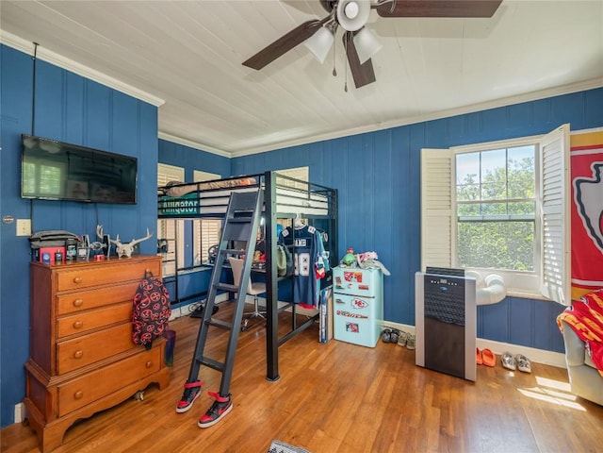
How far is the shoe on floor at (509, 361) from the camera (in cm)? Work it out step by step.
Edges: (508, 352), (508, 370)
Real span across the view ≈ 17.4 cm
Span in pixels = 370 − 352 = 18 px
Focal length ≈ 250 px
Distance = focal length × real span ÷ span in pixels = 250 × 17.4 ÷ 18 = 241.7 cm
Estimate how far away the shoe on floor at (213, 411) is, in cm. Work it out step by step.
Edges: (217, 392), (203, 428)
Real span across the view ≈ 27.7 cm
Span in pixels = √((217 − 203)² + (428 − 392)²) = 39 px
Distance = focal length × real span ÷ span in pixels = 250 × 27.7 ÷ 39 = 177.6 cm
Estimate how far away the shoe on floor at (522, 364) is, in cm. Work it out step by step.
Edges: (523, 355), (523, 372)
Real span across the view ≈ 17.0 cm
Span in pixels = 372 − 355 = 17 px
Distance = focal length × real span ÷ span in pixels = 250 × 17.0 ÷ 17 = 250.0 cm
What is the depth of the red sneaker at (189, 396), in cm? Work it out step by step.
Edges: (195, 381), (183, 413)
Real span across the view ≈ 26.6 cm
Span in pixels = √((195 − 183)² + (413 − 381)²) = 34 px
Distance = focal length × real span ÷ span in pixels = 250 × 26.6 ÷ 34 = 195.6 cm
